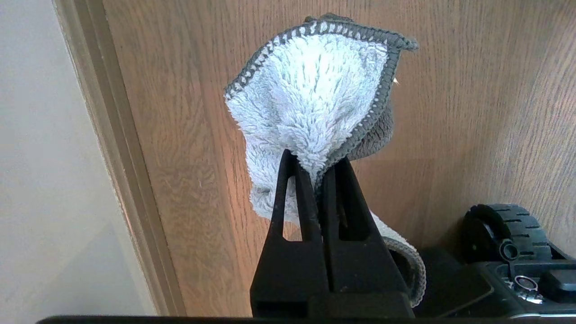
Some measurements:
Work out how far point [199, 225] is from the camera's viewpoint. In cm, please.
~55.3 cm

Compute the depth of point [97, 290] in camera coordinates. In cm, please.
~40.5 cm

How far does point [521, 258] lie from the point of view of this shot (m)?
~0.383 m

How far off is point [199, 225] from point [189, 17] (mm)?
~350 mm

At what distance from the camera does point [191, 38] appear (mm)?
~422 mm

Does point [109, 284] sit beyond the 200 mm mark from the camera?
yep

